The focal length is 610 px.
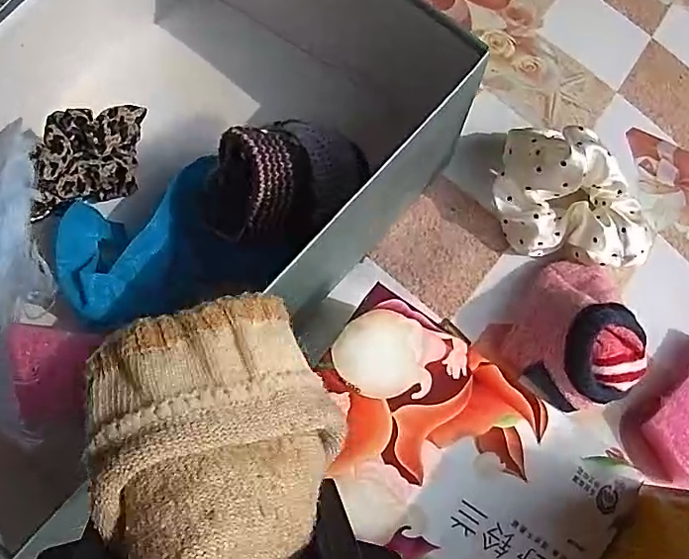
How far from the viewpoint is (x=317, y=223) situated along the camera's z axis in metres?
0.28

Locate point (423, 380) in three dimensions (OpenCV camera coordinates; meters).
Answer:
(0.032, 0.040, 0.242)

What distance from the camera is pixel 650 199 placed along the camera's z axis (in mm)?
332

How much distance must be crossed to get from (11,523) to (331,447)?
183 mm

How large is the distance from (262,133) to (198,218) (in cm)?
5.8

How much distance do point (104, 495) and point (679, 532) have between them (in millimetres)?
204

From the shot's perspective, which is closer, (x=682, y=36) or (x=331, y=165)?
(x=331, y=165)

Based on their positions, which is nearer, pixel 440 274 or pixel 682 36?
pixel 440 274

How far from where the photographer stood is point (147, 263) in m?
0.28

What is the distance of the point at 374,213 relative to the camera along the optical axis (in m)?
0.26

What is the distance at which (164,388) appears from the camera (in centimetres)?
8.8

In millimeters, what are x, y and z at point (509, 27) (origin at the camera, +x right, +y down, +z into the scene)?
(111, -161, 360)

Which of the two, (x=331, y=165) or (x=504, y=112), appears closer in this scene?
(x=331, y=165)

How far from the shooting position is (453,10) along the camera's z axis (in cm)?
36.2

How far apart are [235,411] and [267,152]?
185 mm

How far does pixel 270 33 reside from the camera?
1.158 ft

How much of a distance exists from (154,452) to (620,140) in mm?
343

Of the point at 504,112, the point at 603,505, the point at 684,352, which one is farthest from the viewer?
the point at 504,112

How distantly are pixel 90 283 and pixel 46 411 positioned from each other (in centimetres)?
7.1

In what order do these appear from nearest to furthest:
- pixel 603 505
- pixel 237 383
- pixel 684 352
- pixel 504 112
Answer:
pixel 237 383 → pixel 603 505 → pixel 684 352 → pixel 504 112

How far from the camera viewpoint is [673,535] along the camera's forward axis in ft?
0.63

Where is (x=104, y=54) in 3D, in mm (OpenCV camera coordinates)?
(-141, -142, 339)

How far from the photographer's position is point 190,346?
0.309 feet
